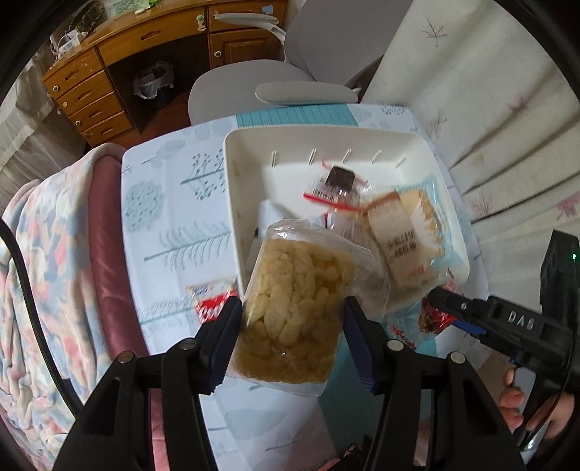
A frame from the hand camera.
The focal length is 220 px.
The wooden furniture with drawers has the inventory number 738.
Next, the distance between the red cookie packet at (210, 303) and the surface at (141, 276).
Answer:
11.3cm
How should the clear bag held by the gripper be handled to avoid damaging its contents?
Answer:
Grip it gently, without squeezing.
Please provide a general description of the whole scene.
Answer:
A robotic gripper is positioned above a table covered with a leaf-patterned cloth, on which a white container holds several packaged items. A grey chair and a wooden piece of furniture with drawers stand at the far side of the table. Patterned fabric is visible on the left, and a pale curtain hangs on the right.
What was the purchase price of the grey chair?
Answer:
The photo cannot show this.
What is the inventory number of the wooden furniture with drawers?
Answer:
The inventory number of the wooden furniture is 738.
